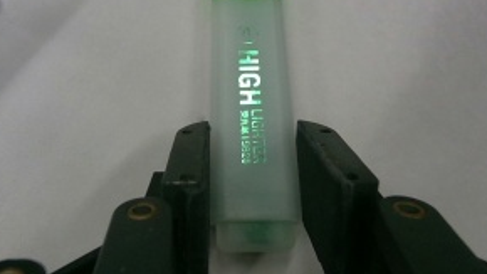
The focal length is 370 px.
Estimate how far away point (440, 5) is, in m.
0.14
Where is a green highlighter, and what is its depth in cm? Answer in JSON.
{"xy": [254, 170], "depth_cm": 8.3}
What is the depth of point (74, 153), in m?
0.11
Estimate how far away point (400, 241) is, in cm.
5.9
